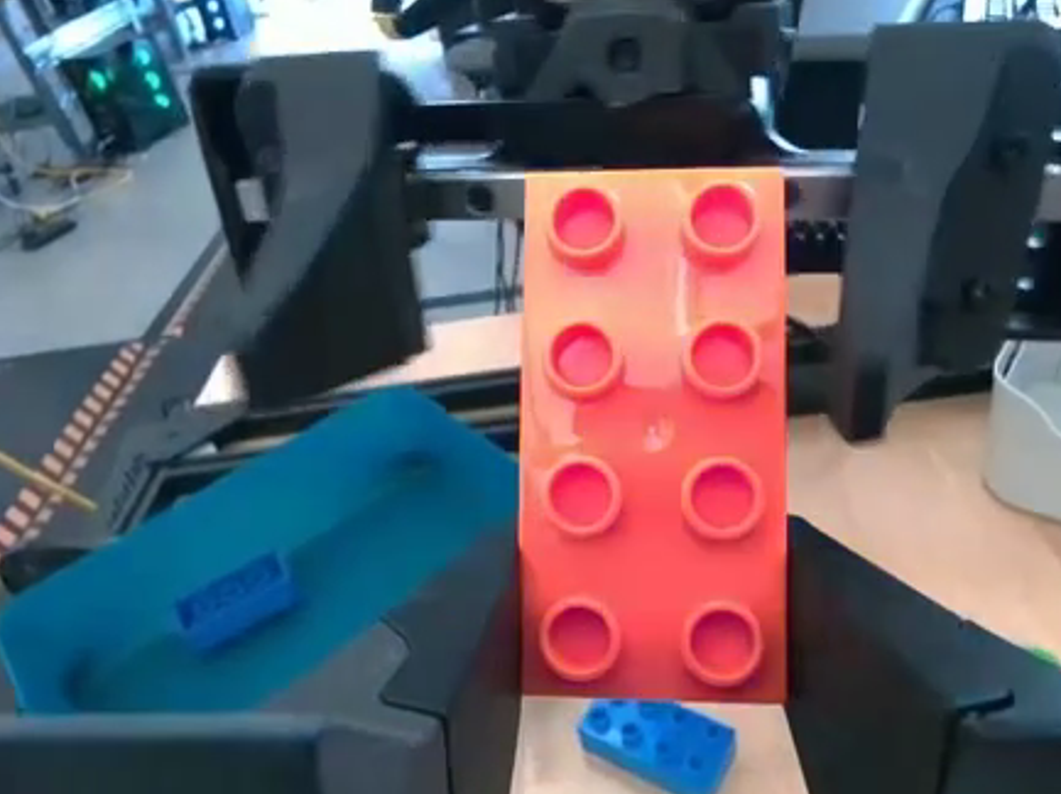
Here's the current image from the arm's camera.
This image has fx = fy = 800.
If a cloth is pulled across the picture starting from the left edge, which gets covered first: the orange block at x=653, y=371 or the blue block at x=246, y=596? the blue block
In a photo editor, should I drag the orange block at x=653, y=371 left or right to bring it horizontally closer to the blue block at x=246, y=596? left
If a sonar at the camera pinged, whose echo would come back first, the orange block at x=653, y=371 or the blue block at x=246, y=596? the orange block
